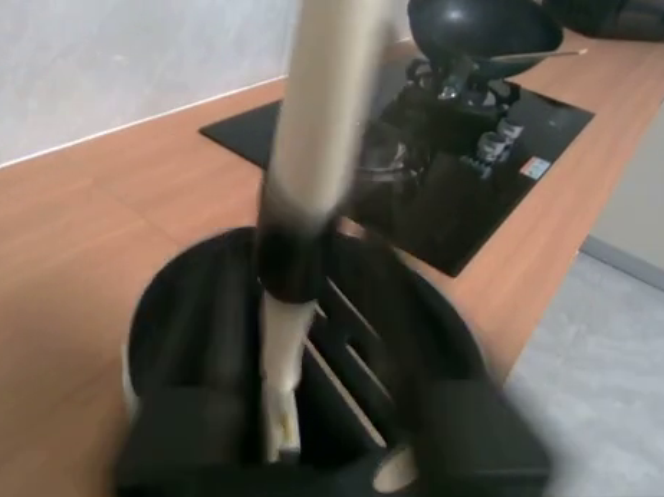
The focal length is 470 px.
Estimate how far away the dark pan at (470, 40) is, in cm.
82.8
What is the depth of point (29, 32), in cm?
53.1
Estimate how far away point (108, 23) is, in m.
0.60
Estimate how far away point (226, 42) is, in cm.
73.8
